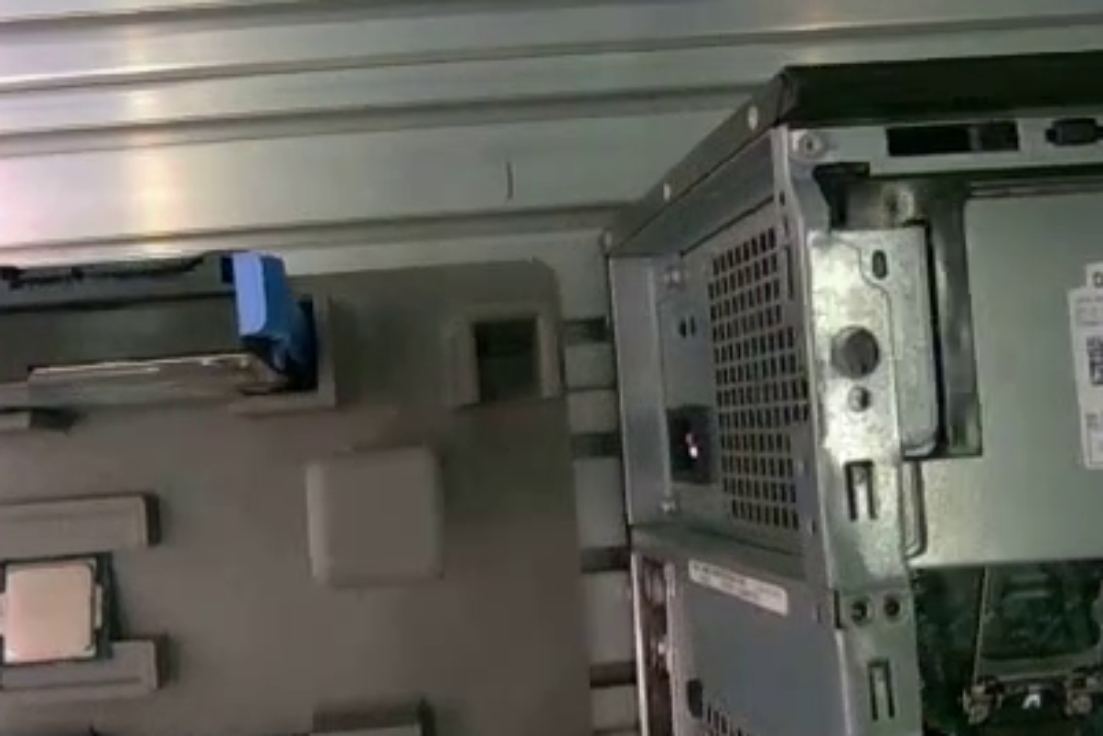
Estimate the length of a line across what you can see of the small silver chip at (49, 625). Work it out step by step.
Real span ~ 3.1 cm
Endpoints: (49, 564), (49, 660)
Span in the image = 660 - 564 = 96 px
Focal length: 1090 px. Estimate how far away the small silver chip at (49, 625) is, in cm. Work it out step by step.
Distance = focal length * real span / span in the image = 1090 * 3.1 / 96 = 35.2 cm
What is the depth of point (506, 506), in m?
0.37
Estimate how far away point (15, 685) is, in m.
0.36
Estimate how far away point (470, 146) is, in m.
0.38
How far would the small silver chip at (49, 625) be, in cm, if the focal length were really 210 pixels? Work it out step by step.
Distance = focal length * real span / span in the image = 210 * 3.1 / 96 = 6.8 cm
